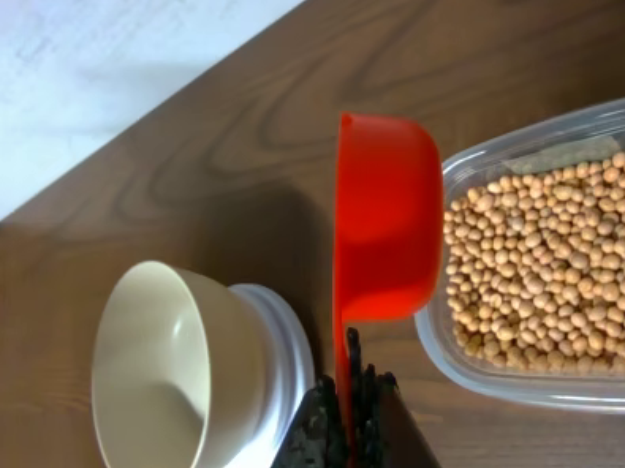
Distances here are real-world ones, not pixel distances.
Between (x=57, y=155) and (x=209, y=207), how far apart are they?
0.353m

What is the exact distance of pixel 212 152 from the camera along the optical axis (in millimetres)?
526

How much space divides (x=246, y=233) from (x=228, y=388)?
0.586 feet

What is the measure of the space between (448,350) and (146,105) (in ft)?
1.640

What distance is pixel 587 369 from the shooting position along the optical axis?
0.687 ft

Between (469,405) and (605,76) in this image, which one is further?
(469,405)

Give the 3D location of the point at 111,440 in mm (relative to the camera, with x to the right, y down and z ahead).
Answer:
(-156, 161, 404)

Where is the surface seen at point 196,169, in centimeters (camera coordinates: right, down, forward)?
(-12.0, -6.7, 54.3)

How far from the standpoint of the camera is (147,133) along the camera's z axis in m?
0.630

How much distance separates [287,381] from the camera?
1.204ft

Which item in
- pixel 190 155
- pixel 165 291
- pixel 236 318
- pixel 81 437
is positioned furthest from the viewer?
pixel 81 437

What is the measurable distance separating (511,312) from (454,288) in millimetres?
29

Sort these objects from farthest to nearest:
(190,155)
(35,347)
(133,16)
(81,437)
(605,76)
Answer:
(35,347)
(81,437)
(190,155)
(133,16)
(605,76)

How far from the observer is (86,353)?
68.2 cm

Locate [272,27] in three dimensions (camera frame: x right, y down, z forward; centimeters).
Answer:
(-3.6, -19.1, 47.9)

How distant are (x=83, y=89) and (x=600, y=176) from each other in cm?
53.1

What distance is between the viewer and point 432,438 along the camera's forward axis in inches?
12.44

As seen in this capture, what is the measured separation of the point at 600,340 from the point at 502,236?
65 mm

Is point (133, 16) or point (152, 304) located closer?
point (152, 304)

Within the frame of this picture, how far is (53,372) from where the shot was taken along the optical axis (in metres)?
0.750

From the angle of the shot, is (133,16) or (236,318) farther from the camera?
(133,16)

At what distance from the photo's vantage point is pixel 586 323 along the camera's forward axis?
21.2cm

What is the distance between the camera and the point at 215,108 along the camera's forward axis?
0.530 m
